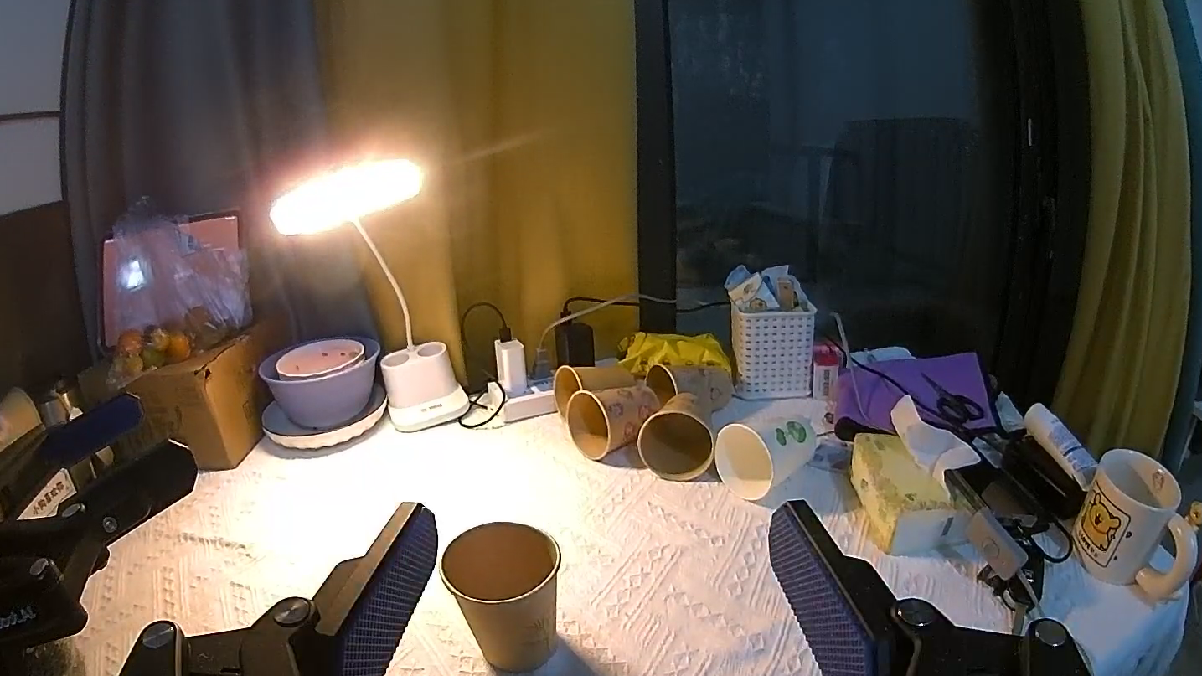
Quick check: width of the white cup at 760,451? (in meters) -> 0.059 meters
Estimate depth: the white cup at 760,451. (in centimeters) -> 42.7 centimeters
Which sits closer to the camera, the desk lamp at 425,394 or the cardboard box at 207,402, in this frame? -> the cardboard box
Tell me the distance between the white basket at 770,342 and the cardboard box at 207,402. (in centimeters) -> 66.1 centimeters
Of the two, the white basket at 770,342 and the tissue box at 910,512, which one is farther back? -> the white basket
